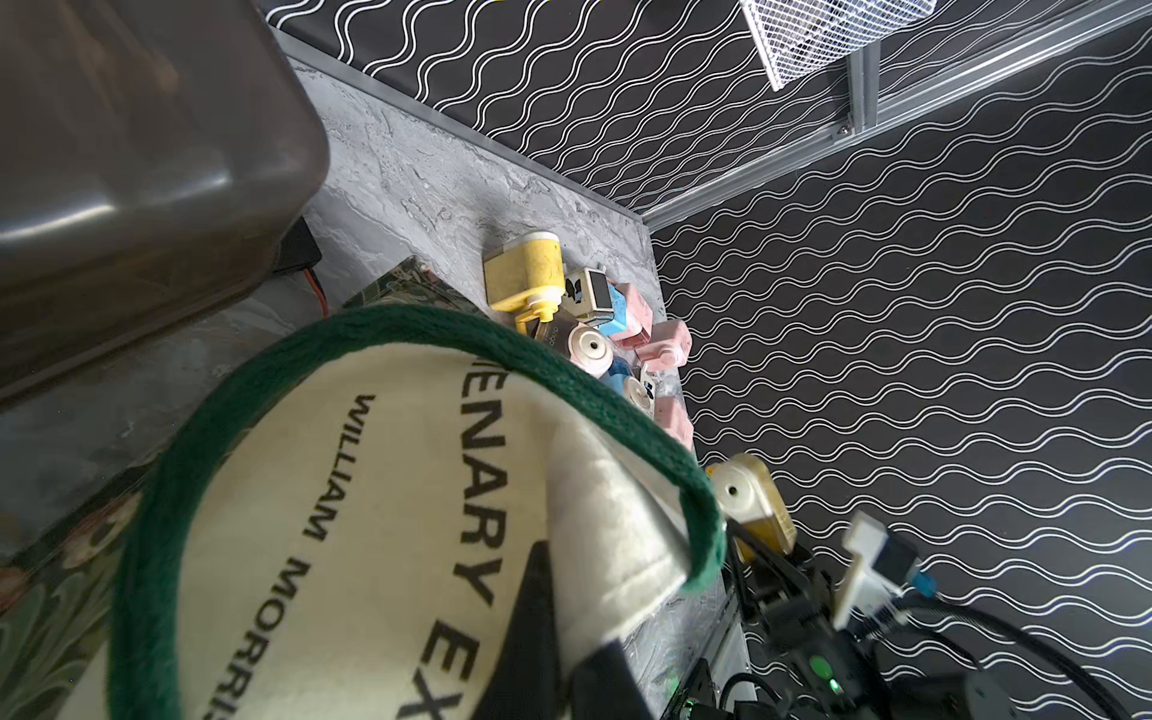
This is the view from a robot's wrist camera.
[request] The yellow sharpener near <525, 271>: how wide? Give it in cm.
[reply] Maybe 8.8 cm.
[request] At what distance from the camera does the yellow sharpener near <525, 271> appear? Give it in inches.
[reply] 16.1 in.
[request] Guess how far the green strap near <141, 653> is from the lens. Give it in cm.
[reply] Roughly 9.4 cm.
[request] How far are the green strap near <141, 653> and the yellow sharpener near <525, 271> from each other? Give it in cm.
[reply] Best guess: 35.0 cm.
